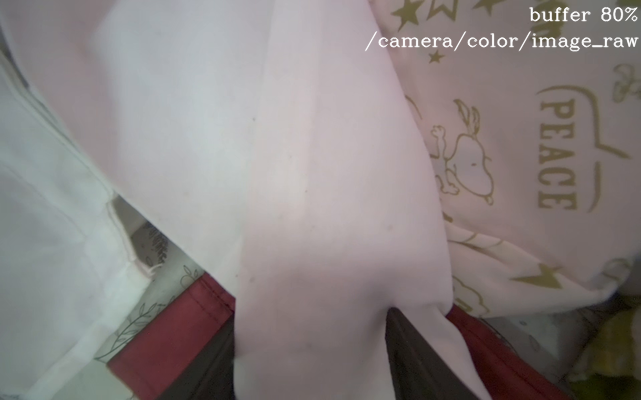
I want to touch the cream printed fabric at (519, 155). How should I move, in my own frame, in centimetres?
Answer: right by 10 centimeters / up by 6 centimeters / forward by 4 centimeters
